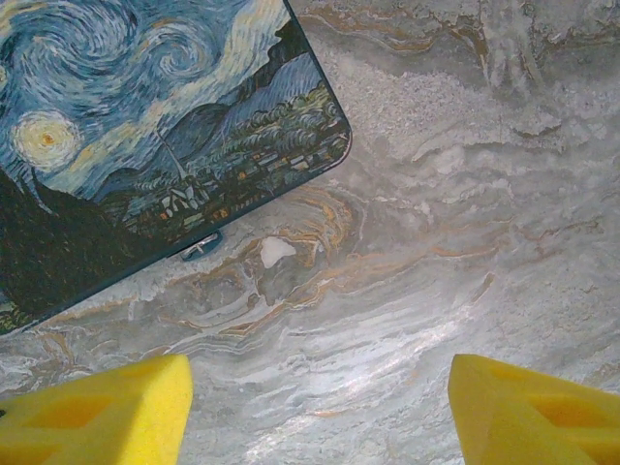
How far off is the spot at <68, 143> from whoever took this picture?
147 millimetres.
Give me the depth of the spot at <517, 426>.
63 millimetres.
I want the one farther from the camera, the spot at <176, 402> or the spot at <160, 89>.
The spot at <160, 89>.
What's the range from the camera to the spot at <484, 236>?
266 millimetres.
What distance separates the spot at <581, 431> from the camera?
58 millimetres.
